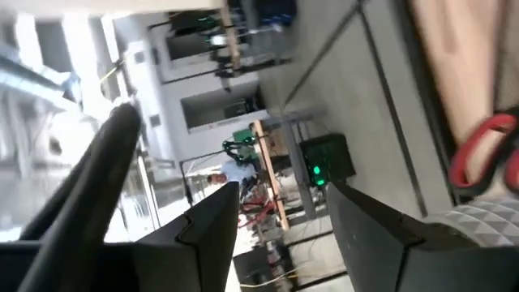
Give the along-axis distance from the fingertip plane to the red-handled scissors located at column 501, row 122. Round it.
About 0.10 meters, forward only.
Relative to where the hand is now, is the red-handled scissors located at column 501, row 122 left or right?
Right, no doubt.
